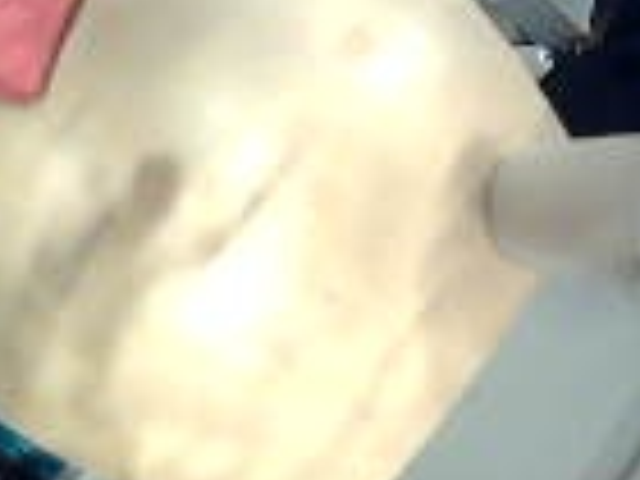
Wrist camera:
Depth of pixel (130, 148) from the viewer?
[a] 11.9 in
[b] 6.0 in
a
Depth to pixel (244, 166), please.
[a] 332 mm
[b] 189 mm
a
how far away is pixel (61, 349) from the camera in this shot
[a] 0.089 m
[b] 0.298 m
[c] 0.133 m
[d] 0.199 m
b
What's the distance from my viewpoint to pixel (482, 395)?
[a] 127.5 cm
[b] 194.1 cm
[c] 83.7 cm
c
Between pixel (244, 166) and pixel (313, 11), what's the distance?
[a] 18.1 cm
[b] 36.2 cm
a
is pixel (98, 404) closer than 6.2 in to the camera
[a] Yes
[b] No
b
